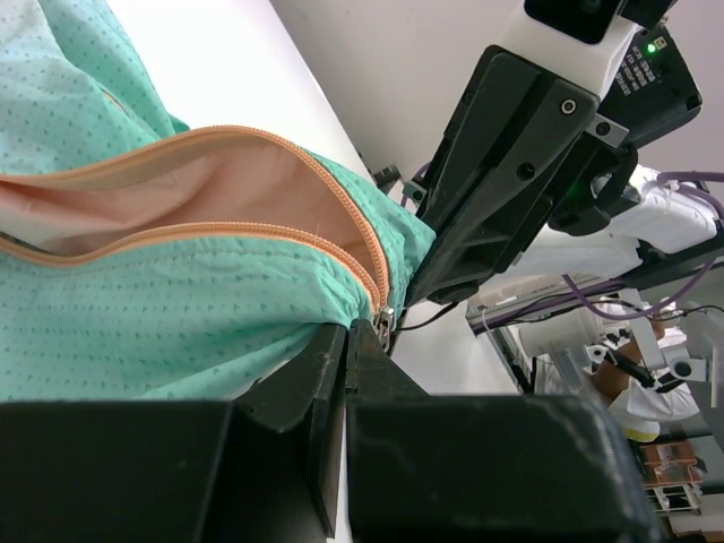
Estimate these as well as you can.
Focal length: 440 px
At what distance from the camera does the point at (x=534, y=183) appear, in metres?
About 0.215 m
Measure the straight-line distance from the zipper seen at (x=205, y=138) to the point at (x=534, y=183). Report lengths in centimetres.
About 15.2 cm
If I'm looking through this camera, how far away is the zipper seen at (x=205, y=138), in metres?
About 0.163 m
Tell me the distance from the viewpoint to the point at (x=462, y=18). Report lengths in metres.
About 0.598 m
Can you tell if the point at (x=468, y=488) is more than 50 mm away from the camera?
No
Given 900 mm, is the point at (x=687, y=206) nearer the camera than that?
Yes
